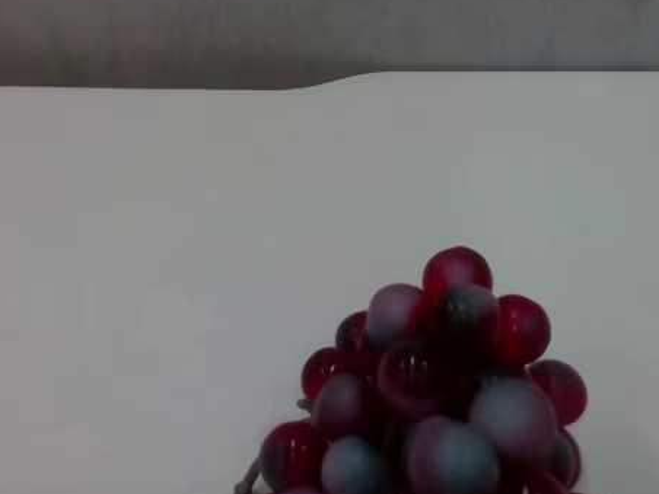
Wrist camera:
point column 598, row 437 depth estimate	10.8 in.
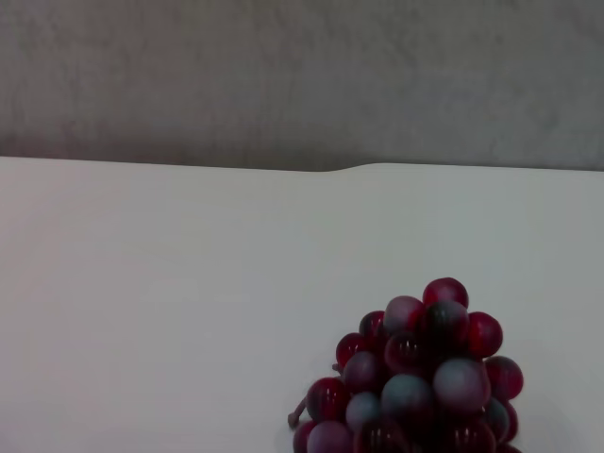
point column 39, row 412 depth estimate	10.8 in.
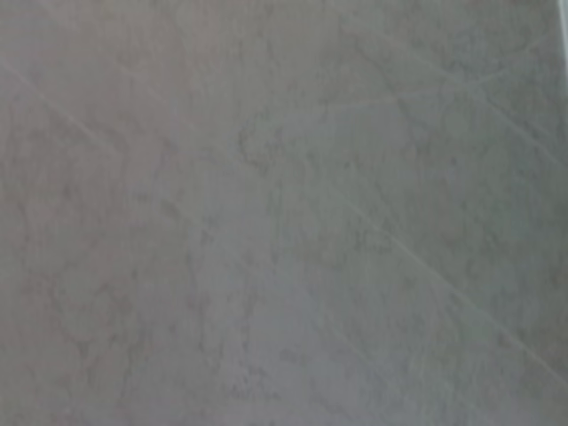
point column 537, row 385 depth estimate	19.8 in.
